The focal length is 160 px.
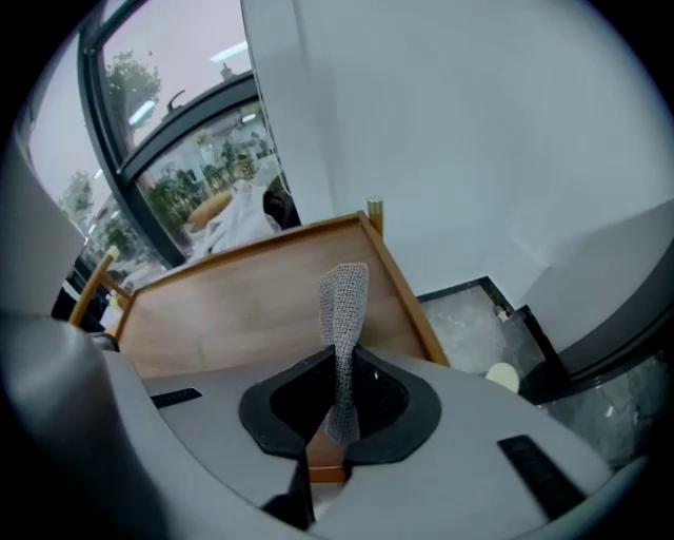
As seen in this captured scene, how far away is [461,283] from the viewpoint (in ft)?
2.621

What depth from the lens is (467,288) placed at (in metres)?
0.846

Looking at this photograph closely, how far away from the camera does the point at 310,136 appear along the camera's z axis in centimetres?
27.3

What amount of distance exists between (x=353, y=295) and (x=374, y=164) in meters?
0.356

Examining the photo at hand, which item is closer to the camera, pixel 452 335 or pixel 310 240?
pixel 310 240

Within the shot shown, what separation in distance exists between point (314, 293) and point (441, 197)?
478 millimetres

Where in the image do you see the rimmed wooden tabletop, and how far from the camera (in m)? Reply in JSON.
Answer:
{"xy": [243, 307], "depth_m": 0.180}

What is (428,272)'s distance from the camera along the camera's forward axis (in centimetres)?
67.4

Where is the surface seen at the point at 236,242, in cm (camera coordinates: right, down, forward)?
(-30.7, -7.4, 39.9)

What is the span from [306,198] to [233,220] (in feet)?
0.759

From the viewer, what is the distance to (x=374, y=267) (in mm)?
186

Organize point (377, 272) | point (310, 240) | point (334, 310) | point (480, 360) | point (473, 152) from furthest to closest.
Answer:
point (480, 360) > point (473, 152) > point (310, 240) > point (377, 272) > point (334, 310)

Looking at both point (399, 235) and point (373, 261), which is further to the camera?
point (399, 235)

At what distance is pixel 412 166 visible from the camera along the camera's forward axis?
1.141 ft

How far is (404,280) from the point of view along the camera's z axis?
14.9 cm

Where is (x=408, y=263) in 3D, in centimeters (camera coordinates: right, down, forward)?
(25.1, -2.0, 60.7)

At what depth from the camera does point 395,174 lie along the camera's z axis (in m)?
0.361

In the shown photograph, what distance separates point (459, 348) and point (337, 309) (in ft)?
2.956

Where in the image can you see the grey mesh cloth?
(342,317)
